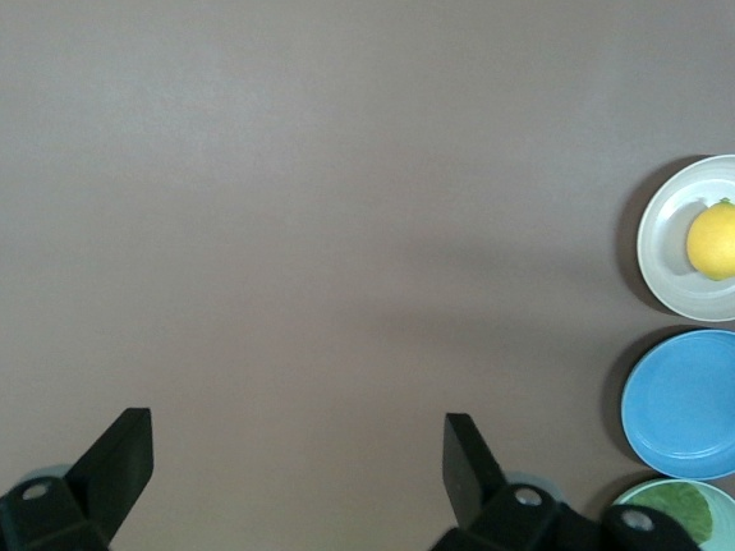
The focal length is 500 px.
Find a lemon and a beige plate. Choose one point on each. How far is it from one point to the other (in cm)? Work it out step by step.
Lemon: at (712, 239), depth ≈ 54.5 cm
Beige plate: at (661, 251), depth ≈ 58.5 cm
Difference across the image ≈ 3.2 cm
Depth difference = 58.5 − 54.5 = 4.0 cm
Distance = √(difference across the image² + depth difference²) = √(3.2² + 4.0²) = 5.1 cm
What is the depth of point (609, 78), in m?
0.573
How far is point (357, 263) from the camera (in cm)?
60.9
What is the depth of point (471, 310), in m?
0.613
